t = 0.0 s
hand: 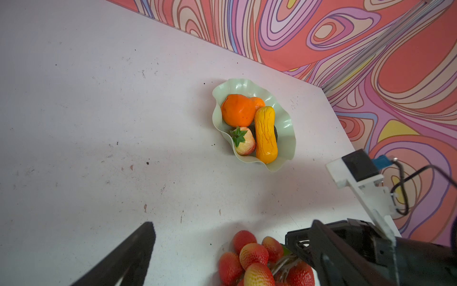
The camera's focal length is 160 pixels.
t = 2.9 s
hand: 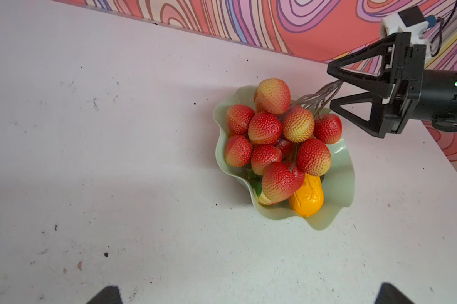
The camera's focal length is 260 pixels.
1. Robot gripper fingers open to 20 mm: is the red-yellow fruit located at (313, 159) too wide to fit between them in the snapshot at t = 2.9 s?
yes
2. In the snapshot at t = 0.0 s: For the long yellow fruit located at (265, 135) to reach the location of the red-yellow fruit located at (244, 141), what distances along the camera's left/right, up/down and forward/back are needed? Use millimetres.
left 45 mm / down 13 mm / back 9 mm
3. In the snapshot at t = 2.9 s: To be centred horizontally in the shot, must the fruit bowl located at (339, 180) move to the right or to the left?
left
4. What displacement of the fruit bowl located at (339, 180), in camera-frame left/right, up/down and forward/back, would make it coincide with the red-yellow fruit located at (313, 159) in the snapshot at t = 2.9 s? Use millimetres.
left 59 mm / up 30 mm / back 80 mm
